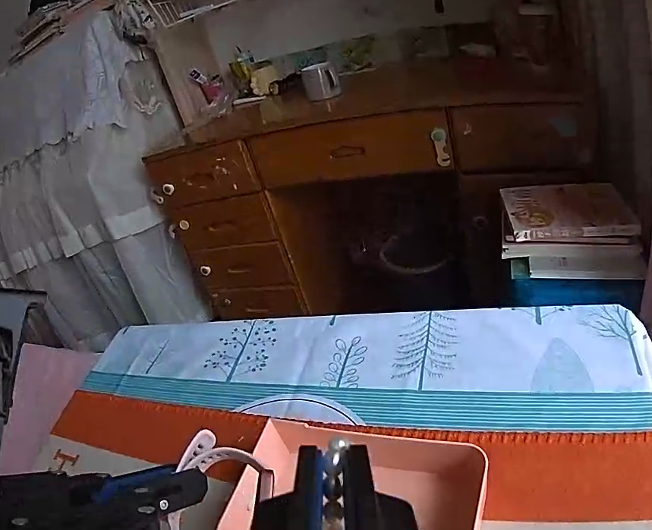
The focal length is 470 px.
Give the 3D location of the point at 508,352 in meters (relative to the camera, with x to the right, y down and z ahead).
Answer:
(0.175, 0.080, 0.415)

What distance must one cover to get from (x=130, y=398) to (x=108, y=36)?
1.213 m

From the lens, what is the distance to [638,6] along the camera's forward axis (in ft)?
1.813

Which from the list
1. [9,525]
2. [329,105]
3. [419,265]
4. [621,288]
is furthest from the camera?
[419,265]

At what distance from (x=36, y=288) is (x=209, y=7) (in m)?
1.189

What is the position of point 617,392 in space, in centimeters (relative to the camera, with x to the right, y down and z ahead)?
(25.7, 10.3, 33.8)

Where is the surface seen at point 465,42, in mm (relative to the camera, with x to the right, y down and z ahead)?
(431, -721, 1310)

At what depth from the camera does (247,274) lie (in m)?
1.407

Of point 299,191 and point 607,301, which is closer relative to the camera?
point 607,301

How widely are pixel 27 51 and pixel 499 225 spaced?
5.638 feet

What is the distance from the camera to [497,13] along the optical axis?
1.170m

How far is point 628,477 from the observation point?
0.885ft

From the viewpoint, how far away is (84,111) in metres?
1.238

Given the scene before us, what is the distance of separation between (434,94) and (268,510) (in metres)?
1.032

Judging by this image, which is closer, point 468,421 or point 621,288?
point 468,421

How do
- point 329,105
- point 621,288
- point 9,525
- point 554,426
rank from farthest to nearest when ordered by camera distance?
point 329,105 → point 621,288 → point 554,426 → point 9,525

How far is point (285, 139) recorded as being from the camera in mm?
1106

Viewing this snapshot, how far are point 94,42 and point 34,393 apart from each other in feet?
3.425

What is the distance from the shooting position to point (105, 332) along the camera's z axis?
159.3 centimetres

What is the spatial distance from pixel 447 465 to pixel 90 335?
5.430 ft

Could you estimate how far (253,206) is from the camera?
125.3cm

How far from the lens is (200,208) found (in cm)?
130.6

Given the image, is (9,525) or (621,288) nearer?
(9,525)
